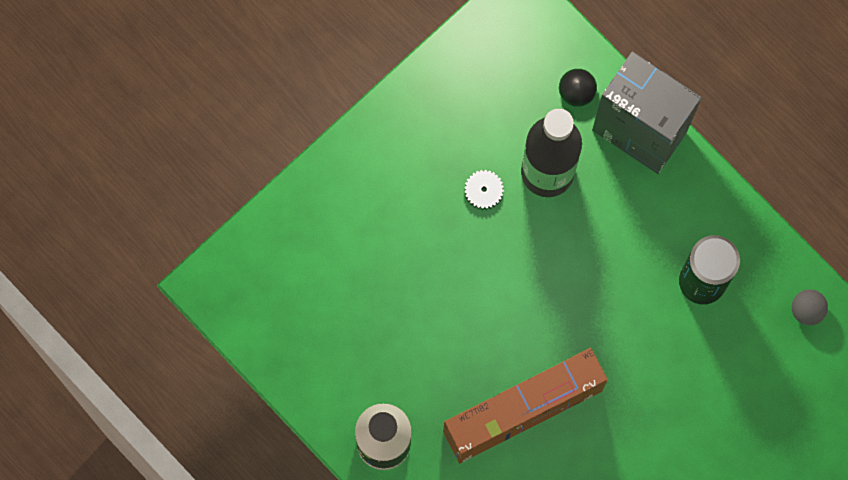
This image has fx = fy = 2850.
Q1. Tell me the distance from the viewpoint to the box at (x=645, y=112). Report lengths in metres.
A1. 3.02 m

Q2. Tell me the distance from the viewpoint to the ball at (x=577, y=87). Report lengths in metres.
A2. 3.15 m

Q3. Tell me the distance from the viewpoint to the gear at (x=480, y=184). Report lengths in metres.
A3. 3.16 m

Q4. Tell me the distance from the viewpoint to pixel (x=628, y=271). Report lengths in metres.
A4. 3.15 m

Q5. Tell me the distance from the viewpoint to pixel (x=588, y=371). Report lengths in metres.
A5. 3.04 m

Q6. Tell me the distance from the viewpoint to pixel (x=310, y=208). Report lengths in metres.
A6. 3.17 m

